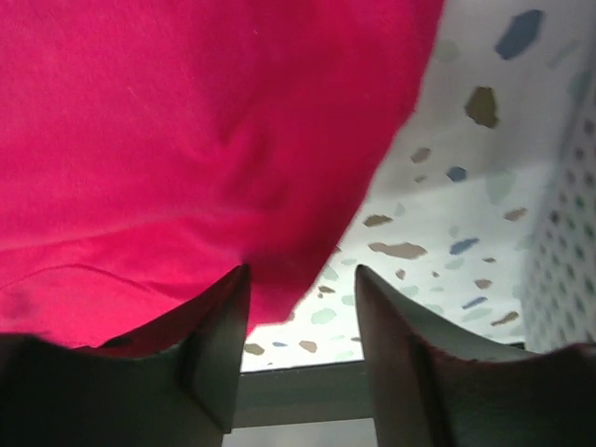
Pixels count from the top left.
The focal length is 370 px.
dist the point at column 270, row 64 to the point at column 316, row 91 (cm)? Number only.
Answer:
1.8
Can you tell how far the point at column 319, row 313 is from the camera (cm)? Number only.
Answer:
23.7
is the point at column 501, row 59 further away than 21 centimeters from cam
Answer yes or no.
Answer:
no
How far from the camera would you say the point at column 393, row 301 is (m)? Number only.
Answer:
0.102
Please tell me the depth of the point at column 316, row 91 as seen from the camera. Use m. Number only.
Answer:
0.129
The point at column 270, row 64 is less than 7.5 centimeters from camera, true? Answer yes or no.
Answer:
no
